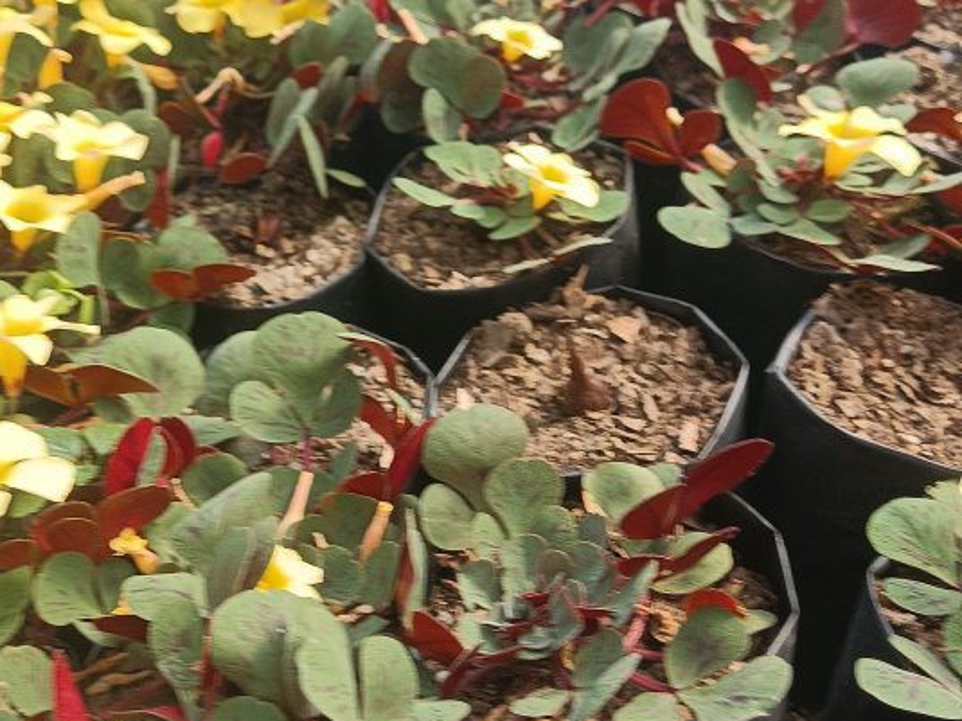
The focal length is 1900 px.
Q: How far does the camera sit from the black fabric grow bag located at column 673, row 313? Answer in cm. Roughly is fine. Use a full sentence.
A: The distance from the camera to the black fabric grow bag located at column 673, row 313 is 67 centimetres.
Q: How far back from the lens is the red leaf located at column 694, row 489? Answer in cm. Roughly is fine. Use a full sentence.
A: Along the camera's viewing axis, the red leaf located at column 694, row 489 is 54 centimetres out.
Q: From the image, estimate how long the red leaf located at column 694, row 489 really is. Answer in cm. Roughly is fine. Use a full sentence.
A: The length of the red leaf located at column 694, row 489 is about 5 centimetres.
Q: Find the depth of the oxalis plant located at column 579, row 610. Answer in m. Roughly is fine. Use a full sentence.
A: In camera coordinates, the oxalis plant located at column 579, row 610 has a depth of 0.51 metres.
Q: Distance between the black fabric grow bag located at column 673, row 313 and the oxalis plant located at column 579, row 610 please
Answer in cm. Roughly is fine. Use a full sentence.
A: The distance of the black fabric grow bag located at column 673, row 313 from the oxalis plant located at column 579, row 610 is about 19 centimetres.
